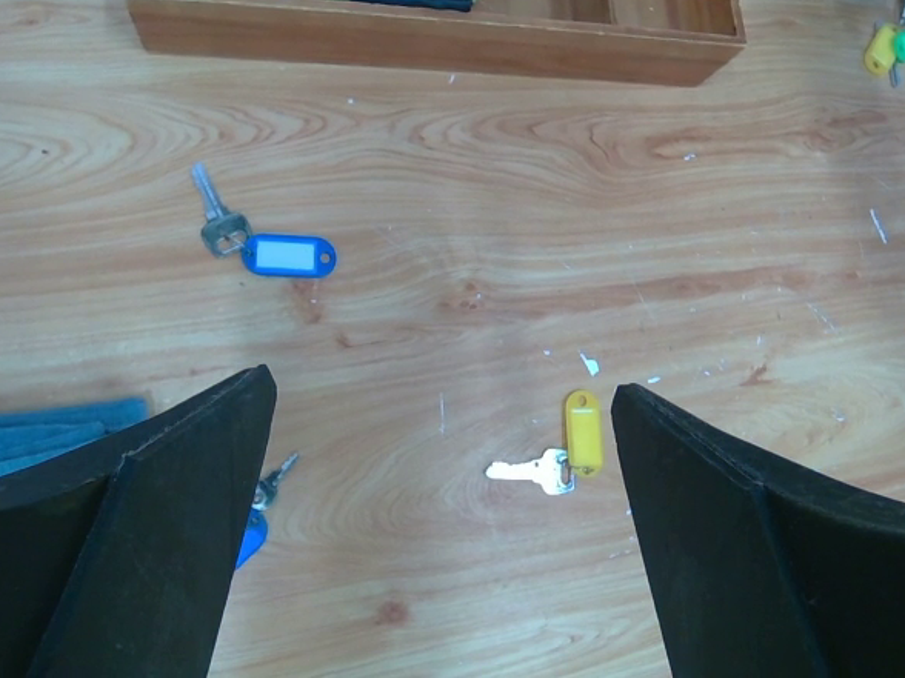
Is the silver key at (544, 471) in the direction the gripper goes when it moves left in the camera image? no
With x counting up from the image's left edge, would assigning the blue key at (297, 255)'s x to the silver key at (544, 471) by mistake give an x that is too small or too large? too small
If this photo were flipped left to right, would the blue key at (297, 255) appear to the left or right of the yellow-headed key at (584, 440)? right
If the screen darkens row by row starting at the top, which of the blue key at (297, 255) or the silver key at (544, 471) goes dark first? the blue key
